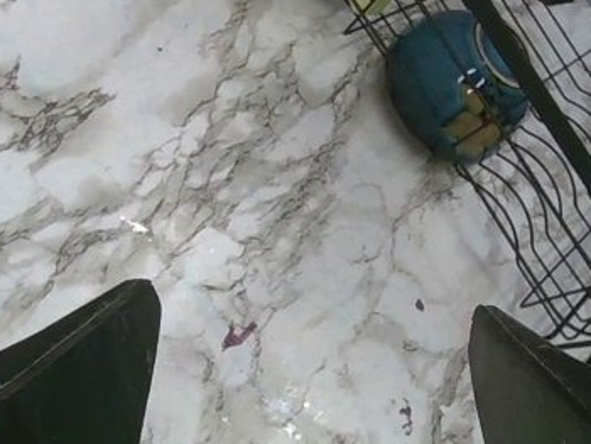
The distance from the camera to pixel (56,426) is 10.1 centimeters.
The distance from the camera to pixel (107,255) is 39.0 centimeters.
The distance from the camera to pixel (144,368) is 13.9 centimeters.
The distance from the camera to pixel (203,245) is 42.0 centimeters.
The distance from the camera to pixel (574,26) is 70.3 centimeters.
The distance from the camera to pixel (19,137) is 39.0 centimeters.
